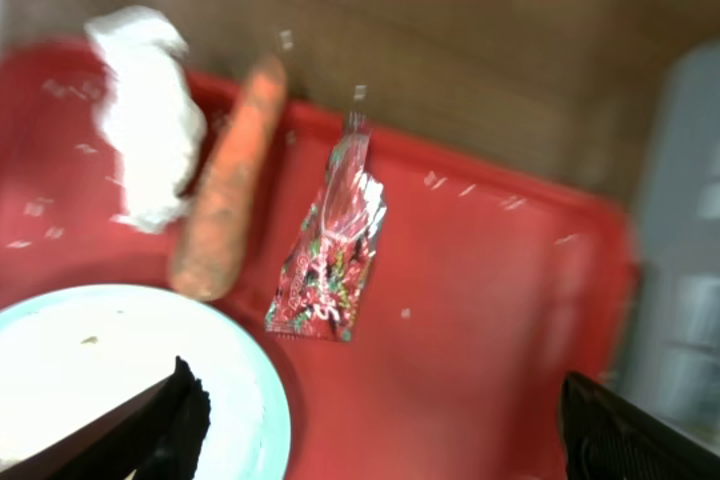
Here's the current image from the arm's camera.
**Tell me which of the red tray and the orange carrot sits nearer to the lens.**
orange carrot

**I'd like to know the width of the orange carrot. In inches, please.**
1.0

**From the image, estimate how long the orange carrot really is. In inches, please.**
5.1

